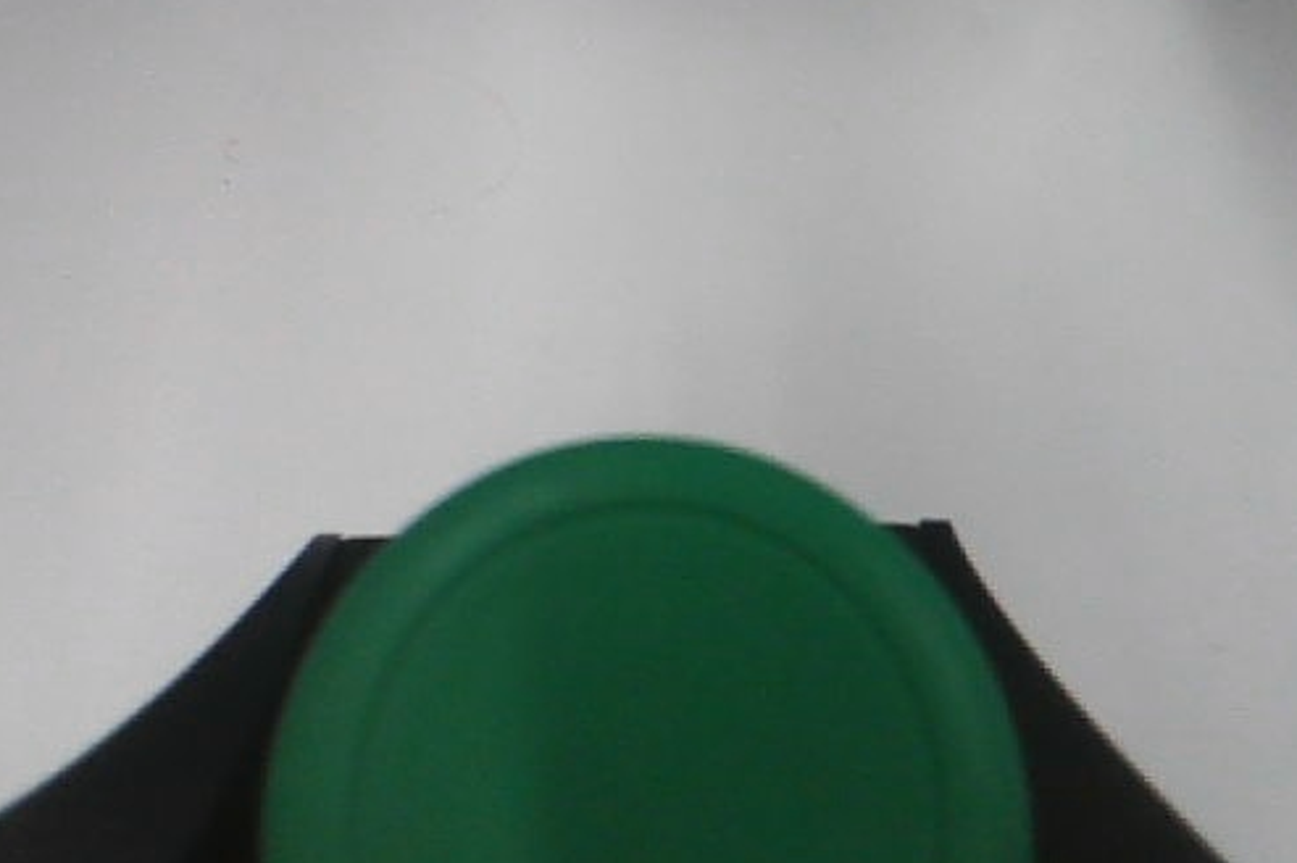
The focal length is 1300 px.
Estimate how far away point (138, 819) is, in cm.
7.6
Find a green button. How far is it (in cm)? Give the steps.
Position in the image: (645, 714)
Endpoints: (288, 707), (1006, 707)
Size in pixels = 1006 - 288 = 718 px
True size ≈ 4.5 cm
Depth = focal length × true size / size in pixels = 1300 × 4.5 / 718 = 8.1 cm
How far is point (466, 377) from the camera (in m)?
0.292
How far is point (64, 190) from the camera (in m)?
0.310
